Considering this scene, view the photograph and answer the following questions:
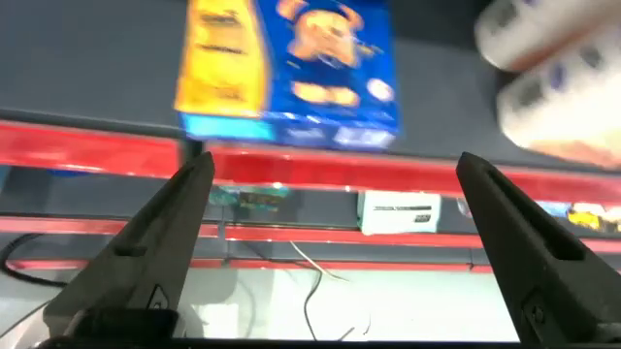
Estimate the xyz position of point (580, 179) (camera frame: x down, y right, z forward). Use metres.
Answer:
(0.005, 0.273, 0.318)

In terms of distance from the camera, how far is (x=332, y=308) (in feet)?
3.317

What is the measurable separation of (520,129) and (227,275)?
917mm

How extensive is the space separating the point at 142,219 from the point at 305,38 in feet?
0.601

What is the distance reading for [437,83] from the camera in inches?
12.04

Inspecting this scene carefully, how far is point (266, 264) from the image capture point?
921mm

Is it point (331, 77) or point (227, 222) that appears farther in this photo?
point (227, 222)

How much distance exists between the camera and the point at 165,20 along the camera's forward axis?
26.4 cm

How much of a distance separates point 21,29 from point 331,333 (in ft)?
3.339

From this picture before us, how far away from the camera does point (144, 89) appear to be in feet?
0.794

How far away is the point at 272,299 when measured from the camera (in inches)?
39.68

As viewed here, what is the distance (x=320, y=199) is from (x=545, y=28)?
46.7 cm

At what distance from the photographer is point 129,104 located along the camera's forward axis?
0.236 m

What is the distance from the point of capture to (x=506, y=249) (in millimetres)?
93

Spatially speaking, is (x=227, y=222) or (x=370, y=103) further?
(x=227, y=222)

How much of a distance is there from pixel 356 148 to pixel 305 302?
2.867ft

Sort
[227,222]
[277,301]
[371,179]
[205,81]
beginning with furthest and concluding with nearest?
[277,301] → [227,222] → [371,179] → [205,81]

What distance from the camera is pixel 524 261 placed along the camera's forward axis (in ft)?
0.276

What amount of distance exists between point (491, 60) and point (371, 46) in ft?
0.583

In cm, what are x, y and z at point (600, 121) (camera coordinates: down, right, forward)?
(-4.2, 22.9, 24.9)

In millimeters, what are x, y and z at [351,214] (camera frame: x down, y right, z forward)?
(85, 91, 677)

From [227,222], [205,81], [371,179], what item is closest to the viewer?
[205,81]

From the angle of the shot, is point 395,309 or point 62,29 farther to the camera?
point 395,309
